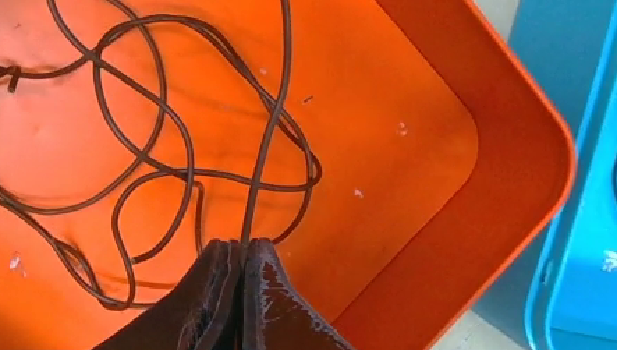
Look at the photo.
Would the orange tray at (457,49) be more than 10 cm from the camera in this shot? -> yes
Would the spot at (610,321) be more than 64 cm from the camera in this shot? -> no
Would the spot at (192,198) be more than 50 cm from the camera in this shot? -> no
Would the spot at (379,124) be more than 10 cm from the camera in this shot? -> yes
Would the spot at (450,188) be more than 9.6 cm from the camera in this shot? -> yes
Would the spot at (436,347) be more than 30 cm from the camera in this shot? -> no
